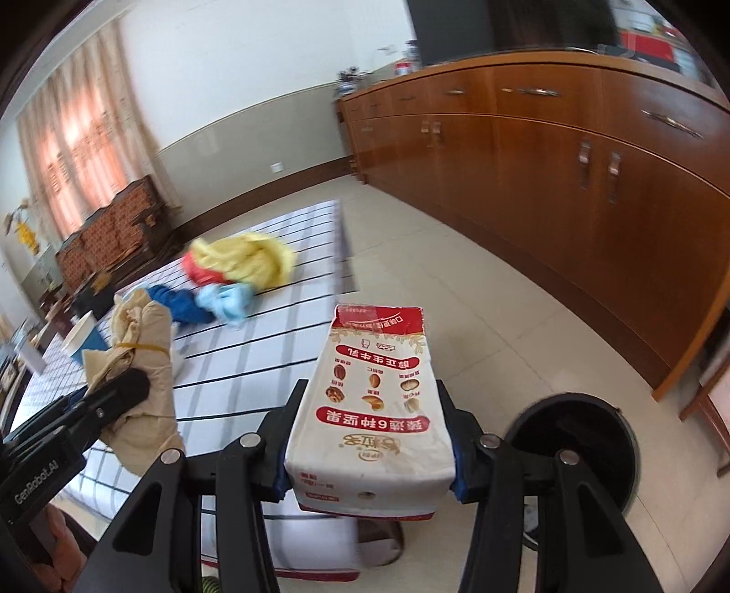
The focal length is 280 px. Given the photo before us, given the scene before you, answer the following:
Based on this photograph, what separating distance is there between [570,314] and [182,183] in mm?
2988

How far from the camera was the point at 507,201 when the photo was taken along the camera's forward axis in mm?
817

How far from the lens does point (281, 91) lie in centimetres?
184.7

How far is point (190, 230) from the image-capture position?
227.5cm

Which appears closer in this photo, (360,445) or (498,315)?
(360,445)

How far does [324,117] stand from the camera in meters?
2.12

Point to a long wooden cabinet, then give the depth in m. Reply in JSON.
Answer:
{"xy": [570, 192], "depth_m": 0.547}

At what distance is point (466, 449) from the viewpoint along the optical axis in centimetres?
7.3

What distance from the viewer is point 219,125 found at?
182.9 centimetres

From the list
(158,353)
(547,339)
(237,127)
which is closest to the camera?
(158,353)

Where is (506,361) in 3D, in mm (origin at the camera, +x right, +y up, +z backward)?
(377, -126, -678)

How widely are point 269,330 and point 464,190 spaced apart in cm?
105.7

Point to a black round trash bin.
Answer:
[580, 447]

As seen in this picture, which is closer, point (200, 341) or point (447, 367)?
point (200, 341)

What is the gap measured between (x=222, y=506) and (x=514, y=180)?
0.98m

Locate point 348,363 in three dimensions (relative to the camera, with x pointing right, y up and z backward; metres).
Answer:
(-0.007, -0.020, -0.114)

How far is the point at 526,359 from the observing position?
0.67 meters

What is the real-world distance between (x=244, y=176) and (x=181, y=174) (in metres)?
0.64

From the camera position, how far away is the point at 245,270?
27.8 centimetres
